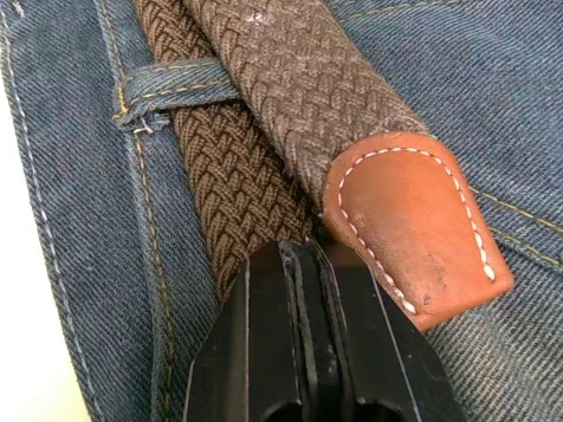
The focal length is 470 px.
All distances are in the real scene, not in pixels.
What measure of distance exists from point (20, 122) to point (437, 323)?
0.11 m

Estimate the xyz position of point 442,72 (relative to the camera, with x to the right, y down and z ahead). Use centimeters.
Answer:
(3.8, -3.3, 10.9)

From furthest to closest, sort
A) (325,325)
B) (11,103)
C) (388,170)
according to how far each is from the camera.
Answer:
(11,103), (388,170), (325,325)

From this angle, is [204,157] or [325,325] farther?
[204,157]

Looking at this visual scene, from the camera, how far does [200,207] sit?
0.327 feet

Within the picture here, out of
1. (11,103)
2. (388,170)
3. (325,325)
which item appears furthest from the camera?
(11,103)

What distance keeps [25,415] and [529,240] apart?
11.2 centimetres

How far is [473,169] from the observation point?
0.10 meters

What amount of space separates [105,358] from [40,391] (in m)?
0.02

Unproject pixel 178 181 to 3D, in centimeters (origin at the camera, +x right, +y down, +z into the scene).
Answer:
(-2.3, -0.7, 10.5)

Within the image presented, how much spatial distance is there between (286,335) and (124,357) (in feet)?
0.15

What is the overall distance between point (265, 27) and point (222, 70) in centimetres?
1.4

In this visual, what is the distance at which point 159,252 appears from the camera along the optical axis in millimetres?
99

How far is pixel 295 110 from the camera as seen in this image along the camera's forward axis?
9.6cm

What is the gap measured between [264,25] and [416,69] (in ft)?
0.12

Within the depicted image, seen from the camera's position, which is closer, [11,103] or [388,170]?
[388,170]

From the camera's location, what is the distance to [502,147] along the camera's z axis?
103mm

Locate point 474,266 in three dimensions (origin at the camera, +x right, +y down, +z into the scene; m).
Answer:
(0.035, 0.010, 0.084)

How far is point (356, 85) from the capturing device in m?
0.10

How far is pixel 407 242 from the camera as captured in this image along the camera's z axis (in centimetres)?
8.6

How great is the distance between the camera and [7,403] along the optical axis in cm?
9.8

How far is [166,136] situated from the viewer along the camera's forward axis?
108mm
